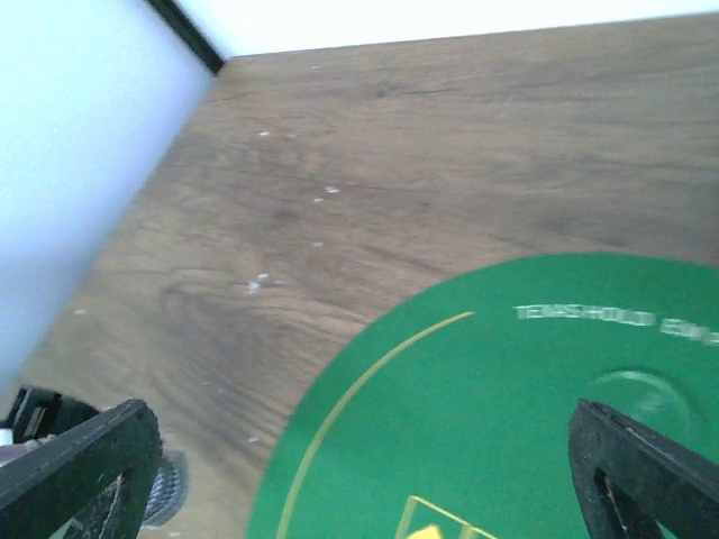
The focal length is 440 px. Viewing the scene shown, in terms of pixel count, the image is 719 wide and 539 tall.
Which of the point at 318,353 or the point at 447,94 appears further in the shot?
the point at 447,94

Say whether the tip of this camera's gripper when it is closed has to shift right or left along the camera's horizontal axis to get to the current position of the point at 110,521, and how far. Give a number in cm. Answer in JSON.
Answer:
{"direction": "left", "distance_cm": 4.7}

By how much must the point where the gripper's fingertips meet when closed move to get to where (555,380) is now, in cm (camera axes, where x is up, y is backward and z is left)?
(-4.3, -21.1, -13.8)

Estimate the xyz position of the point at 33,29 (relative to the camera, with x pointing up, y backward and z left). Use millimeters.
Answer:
(338, -613, 457)

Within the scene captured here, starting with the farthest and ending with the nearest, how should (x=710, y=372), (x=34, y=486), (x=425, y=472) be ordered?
(x=425, y=472) → (x=710, y=372) → (x=34, y=486)

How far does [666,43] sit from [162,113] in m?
0.743

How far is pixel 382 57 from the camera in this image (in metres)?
0.574

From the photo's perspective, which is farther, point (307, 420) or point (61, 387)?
point (61, 387)

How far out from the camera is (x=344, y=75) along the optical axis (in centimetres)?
59.4

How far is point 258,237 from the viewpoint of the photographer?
52.2 centimetres

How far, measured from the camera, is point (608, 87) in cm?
39.9

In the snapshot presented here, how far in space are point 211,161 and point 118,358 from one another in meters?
0.303

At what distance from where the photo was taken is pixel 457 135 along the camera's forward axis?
45.4 centimetres

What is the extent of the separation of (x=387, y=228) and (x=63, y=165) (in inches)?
21.99

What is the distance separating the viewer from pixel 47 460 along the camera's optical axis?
0.066 metres

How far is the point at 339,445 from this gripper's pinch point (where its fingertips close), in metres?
0.284

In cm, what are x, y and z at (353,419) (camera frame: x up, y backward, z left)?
(-12.4, -36.2, 0.3)

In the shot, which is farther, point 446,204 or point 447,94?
point 447,94

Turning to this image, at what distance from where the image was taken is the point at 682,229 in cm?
31.5

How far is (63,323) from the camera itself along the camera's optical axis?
2.066 ft

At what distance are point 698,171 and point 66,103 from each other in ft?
2.621

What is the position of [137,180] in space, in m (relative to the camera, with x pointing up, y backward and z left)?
(0.159, -0.774, 0.390)

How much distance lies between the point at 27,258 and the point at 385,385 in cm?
62.6

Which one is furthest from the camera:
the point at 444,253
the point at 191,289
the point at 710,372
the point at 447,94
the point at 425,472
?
the point at 191,289

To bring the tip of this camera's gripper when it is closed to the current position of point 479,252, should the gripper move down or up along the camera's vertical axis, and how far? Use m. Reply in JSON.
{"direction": "up", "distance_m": 0.050}

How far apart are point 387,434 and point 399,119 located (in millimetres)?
344

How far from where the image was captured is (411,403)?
1.133ft
